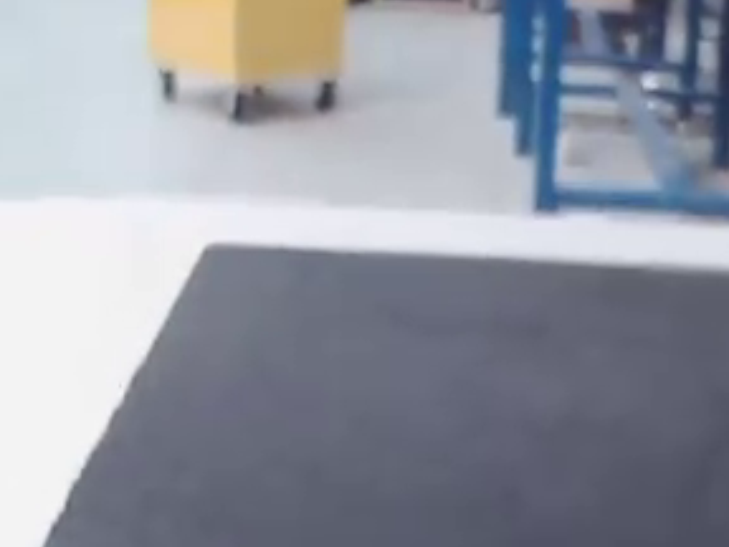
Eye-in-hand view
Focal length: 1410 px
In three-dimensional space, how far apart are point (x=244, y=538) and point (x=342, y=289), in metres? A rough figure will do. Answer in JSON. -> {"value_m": 0.35}
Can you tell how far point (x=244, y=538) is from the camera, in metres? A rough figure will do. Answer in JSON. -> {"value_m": 0.61}
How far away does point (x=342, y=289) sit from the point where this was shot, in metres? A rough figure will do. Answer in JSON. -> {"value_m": 0.94}
